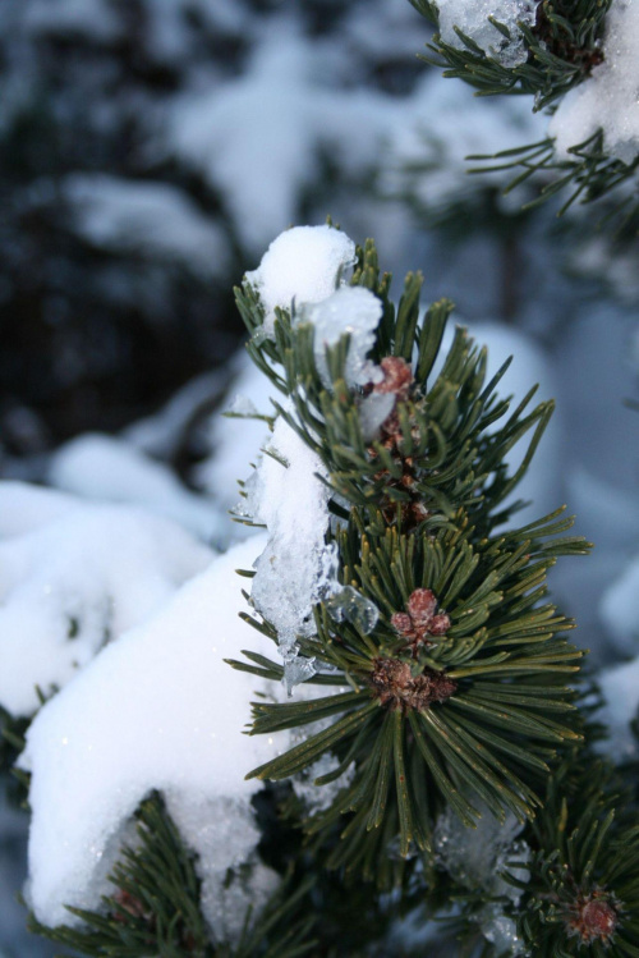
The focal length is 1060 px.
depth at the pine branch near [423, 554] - 8.5 inches
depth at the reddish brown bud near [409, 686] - 8.7 inches
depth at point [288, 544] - 8.4 inches
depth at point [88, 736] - 10.0 inches
